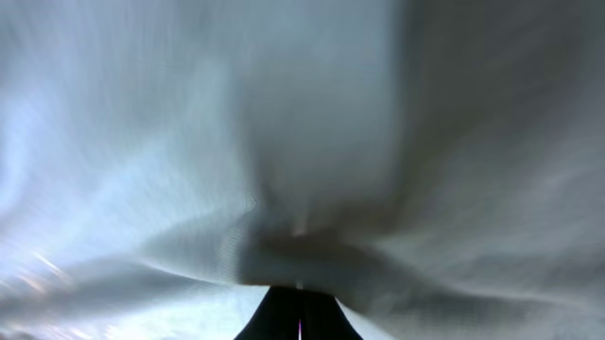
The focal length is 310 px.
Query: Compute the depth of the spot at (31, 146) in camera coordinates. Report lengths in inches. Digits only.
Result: 3
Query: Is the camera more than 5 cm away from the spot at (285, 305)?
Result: Yes.
